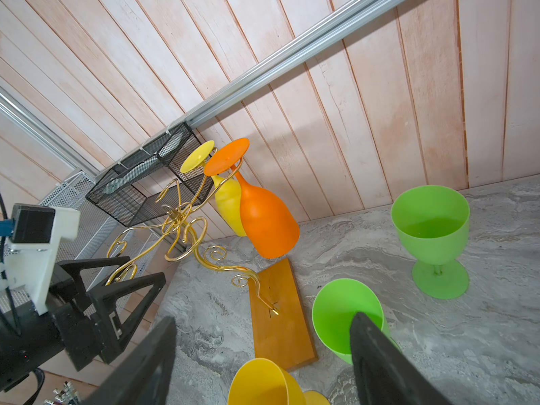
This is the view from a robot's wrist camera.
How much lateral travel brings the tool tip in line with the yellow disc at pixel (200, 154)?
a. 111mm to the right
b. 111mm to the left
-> b. 111mm to the left
